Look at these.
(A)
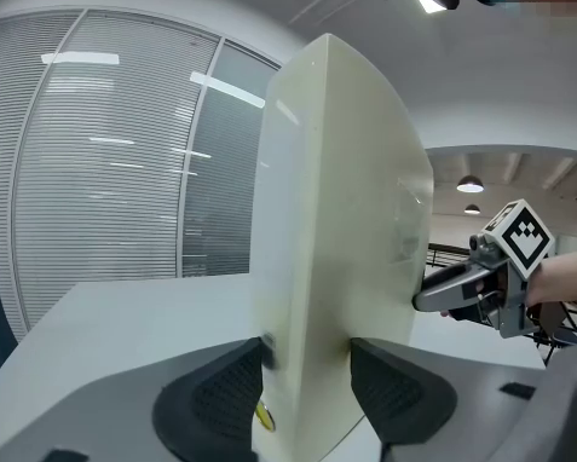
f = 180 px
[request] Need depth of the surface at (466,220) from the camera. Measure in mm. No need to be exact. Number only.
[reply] 3511
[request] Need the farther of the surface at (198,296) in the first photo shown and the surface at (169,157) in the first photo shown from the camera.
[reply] surface at (169,157) in the first photo shown
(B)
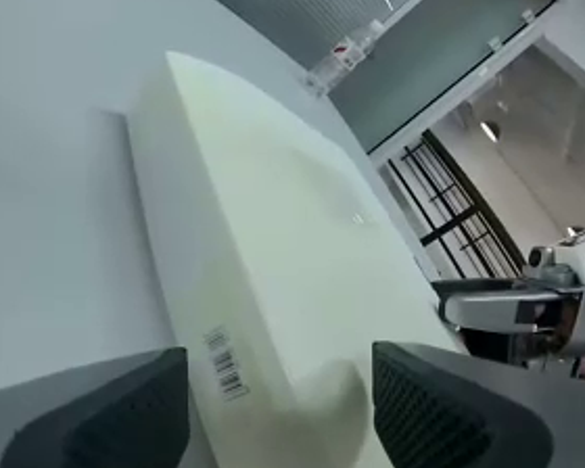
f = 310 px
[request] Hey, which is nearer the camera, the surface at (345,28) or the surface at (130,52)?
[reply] surface at (130,52)
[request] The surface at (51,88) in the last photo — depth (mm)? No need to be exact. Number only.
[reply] 126
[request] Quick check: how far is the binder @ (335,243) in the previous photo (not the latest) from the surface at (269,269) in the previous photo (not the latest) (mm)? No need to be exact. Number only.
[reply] 34
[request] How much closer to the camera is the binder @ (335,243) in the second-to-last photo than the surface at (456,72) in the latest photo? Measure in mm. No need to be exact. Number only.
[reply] 1540
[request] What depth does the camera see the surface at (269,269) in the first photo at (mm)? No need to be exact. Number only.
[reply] 86
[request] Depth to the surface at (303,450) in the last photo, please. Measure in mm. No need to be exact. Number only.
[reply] 83
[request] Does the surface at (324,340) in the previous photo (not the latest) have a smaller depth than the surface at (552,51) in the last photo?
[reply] yep
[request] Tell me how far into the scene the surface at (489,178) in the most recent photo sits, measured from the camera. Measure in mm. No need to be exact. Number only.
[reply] 4400
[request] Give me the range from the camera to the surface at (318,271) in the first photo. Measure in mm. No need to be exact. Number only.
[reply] 76
